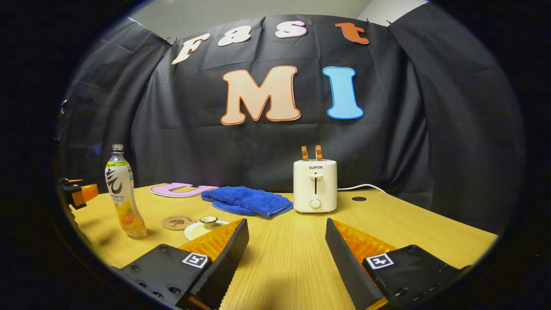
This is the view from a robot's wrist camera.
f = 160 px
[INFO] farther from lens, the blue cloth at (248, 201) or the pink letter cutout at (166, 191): The pink letter cutout
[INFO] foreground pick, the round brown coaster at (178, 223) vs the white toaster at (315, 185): The round brown coaster
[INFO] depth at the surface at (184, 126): 817 mm
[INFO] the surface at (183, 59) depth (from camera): 807 mm
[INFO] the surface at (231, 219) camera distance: 401 mm
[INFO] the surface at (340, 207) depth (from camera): 470 mm
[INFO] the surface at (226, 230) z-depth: 122 mm
